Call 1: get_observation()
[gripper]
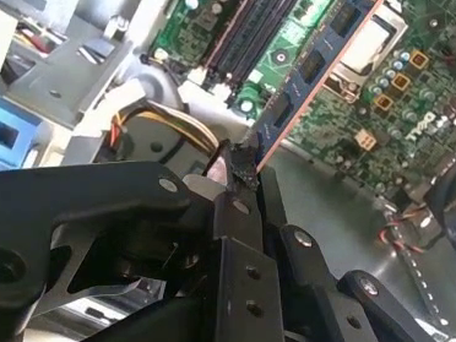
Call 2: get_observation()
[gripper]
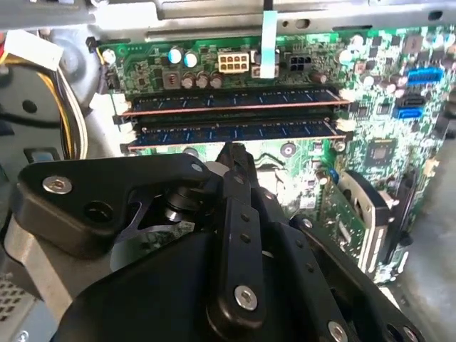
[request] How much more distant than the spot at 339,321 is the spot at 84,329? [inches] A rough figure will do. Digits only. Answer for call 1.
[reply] 7
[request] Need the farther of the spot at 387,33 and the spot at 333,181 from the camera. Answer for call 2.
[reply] spot at 333,181
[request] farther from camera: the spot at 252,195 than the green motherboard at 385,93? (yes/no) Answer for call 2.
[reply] No.
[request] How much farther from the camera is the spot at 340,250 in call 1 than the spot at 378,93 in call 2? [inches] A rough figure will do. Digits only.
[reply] 4
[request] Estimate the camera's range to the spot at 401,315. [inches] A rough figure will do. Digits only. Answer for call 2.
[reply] 3
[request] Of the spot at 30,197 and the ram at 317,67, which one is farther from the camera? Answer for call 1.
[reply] ram at 317,67
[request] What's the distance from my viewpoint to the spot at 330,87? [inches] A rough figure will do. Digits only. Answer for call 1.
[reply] 14
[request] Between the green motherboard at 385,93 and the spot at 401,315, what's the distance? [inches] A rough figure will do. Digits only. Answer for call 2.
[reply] 6
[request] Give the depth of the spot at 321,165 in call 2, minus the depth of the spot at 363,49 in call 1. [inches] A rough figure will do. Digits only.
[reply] -5
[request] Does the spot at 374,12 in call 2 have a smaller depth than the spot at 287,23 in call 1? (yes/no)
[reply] Yes.
